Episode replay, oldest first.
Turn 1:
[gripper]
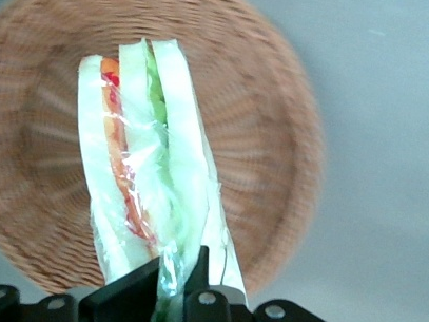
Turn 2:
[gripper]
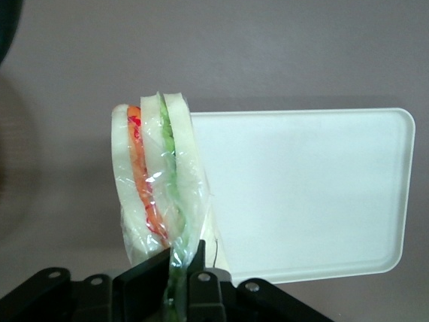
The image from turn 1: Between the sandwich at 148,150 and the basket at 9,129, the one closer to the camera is the sandwich.
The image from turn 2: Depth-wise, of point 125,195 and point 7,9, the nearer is point 125,195.
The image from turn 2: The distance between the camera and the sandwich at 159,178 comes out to 6.0 in.
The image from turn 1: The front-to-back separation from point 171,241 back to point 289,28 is 7.4 in.
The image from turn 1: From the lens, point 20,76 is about 13.4 in away.
